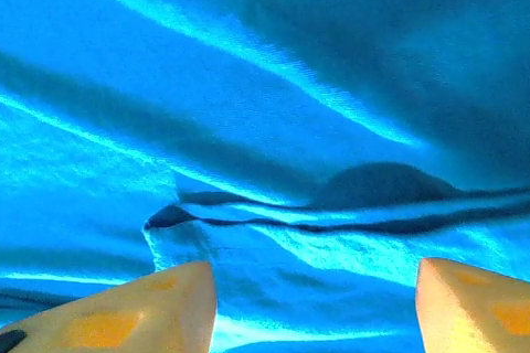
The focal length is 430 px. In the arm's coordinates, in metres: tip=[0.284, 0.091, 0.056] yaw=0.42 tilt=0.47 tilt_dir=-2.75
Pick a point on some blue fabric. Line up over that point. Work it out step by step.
Blue fabric: pixel (247, 25)
Going straight down, the gripper lands at: (378, 182)
Offset right in the picture: about -0.040 m
Offset up in the picture: about 0.044 m
Picture right, in the arm's axes = (cos(yaw), sin(yaw)) = (cos(0.42), sin(0.42)) = (0.913, 0.408)
Picture up, in the arm's axes = (-sin(yaw), cos(yaw)) = (-0.408, 0.913)
Move = offset right * picture right + offset up * picture up = -0.040 * (0.913, 0.408) + 0.044 * (-0.408, 0.913) = (-0.054, 0.024) m
New position = tip + move = (0.284, 0.091) + (-0.054, 0.024) = (0.230, 0.115) m
Length of the move = sqrt((-0.054)^2 + 0.024^2) = 0.059 m
Already lined up (within 0.02 m)? 0.059 >= 0.02, so no
